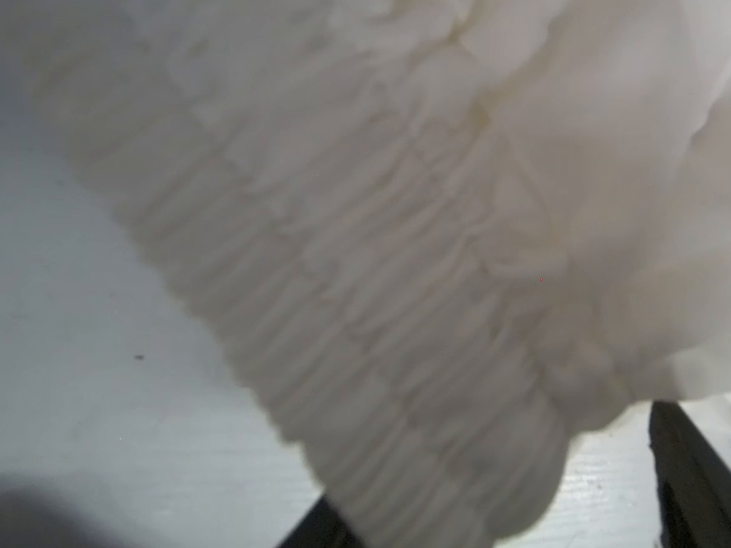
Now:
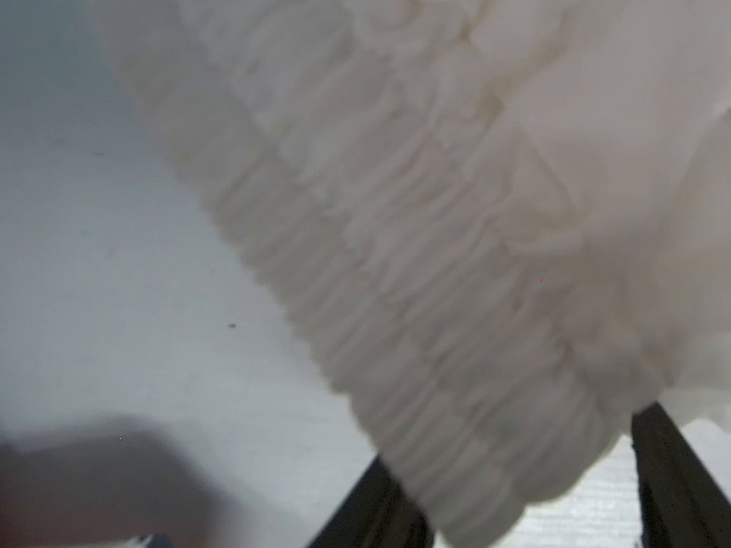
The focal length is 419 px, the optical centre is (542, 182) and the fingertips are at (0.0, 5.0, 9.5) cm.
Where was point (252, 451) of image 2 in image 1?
[166, 496]
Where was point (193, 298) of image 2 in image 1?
[86, 329]
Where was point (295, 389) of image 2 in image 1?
[219, 421]
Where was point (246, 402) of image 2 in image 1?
[159, 442]
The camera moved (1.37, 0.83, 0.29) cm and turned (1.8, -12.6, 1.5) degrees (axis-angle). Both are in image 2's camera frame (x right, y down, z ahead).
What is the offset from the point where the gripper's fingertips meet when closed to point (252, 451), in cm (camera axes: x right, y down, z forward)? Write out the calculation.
Match in image 1: (166, 496)
Lens distortion: small
Corrected for the turn = (166, 496) rotated by (-1.8, 12.6, -1.5) degrees = (308, 476)
Shift in x = 308 - 252 = 56 px
Pixels from centre = 308 - 542 = -234 px
Depth = (focal length * move right - pixels from centre * move ahead) / shift = (419 * 1.37 - (-234) * 0.29) / 56 = (574.03 - (-67.86)) / 56 = 641.89 / 56 = 11.5 cm
Right of the camera: about -8.0 cm
Down from the camera: about 7.0 cm
From the fingertips = (right, down, depth) - fingertips = (-8.0, 7.0, 11.5) - (0.0, 5.0, 9.5) = (-8.0, 2.0, 2.0) cm
Is that point where the fingertips would close? no
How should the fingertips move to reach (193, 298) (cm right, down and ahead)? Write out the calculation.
Match in image 1: (86, 329)
Lens distortion: small
Corrected for the turn = (86, 329) rotated by (-1.8, 12.6, -1.5) degrees = (250, 325)
Shift in x = 250 - 193 = 57 px
Pixels from centre = 250 - 542 = -292 px
Depth = (focal length * move right - pixels from centre * move ahead) / shift = (419 * 1.37 - (-292) * 0.29) / 57 = (574.03 - (-84.68)) / 57 = 658.71 / 57 = 11.6 cm
Right of the camera: about -9.7 cm
Down from the camera: about 3.0 cm
From the fingertips = (right, down, depth) - fingertips = (-9.7, 3.0, 11.6) - (0.0, 5.0, 9.5) = (-9.7, -2.0, 2.1) cm
Is that point where the fingertips would close? no
